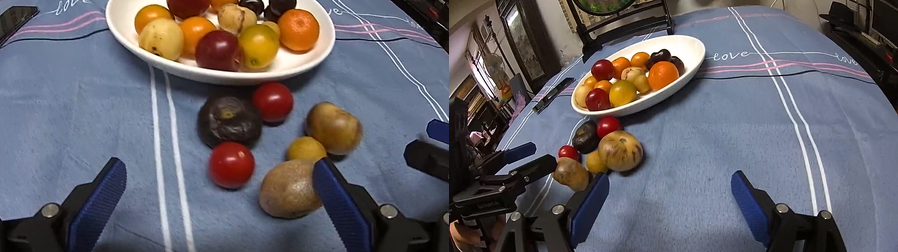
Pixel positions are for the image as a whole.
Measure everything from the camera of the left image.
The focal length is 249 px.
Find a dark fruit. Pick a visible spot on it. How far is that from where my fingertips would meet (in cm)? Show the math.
Where the fingertips would meet: at (217, 155), depth: about 13.1 cm
Dark fruit: at (229, 121), depth: about 16.4 cm
Forward = object depth - fingertip depth = 16.4 - 13.1 = 3.3 cm
Right of the fingertips: about 0.8 cm
Down from the fingertips: about -1.4 cm
Distance = sqrt(forward^2 + right^2 + down^2) = sqrt(3.3^2 + 0.8^2 + (-1.4)^2) = 3.7 cm
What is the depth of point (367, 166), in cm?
16.6
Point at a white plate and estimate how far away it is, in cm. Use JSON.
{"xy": [324, 45], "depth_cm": 23.6}
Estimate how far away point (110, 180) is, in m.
0.092
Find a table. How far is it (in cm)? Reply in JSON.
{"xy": [16, 117], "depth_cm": 16.1}
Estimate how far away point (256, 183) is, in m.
0.155
